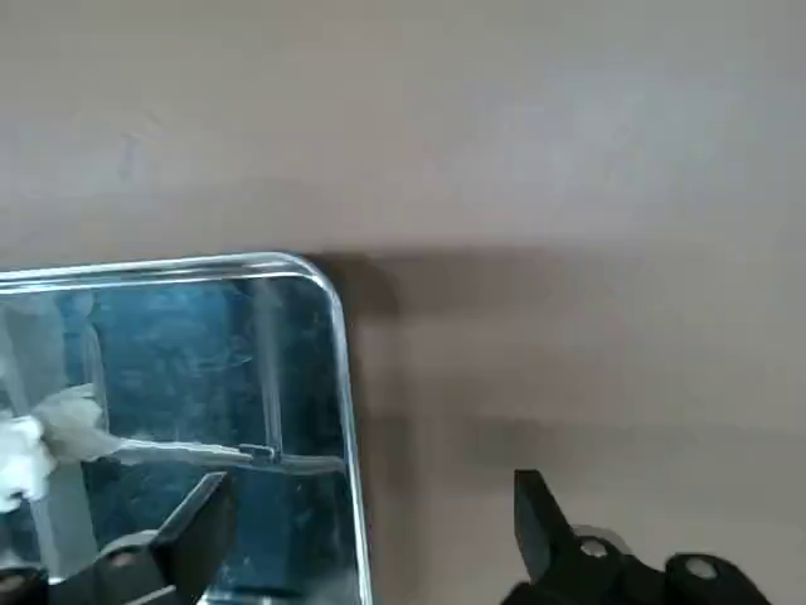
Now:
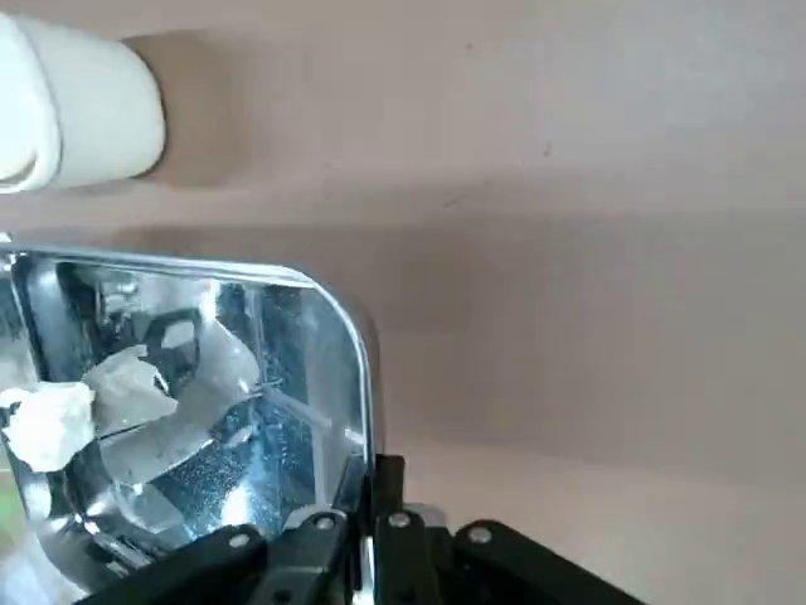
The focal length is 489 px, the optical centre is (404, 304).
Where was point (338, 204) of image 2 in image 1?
out of view
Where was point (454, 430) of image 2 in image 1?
out of view
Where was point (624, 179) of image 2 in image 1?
[230, 219]
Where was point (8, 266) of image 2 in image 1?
out of view
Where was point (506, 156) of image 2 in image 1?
[55, 176]
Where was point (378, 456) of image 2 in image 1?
on the gripper
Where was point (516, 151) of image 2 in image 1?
[68, 168]
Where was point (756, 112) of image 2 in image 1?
[416, 103]
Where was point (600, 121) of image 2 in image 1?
[181, 117]
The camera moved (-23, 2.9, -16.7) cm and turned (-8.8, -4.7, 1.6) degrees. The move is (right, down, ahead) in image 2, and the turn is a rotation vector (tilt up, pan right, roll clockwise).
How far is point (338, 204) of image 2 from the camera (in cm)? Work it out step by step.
Same point in image 1: out of view, so can't triangulate
Depth: about 44.8 cm
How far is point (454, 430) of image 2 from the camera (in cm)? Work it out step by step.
Same point in image 1: out of view, so can't triangulate
Depth: about 49.1 cm
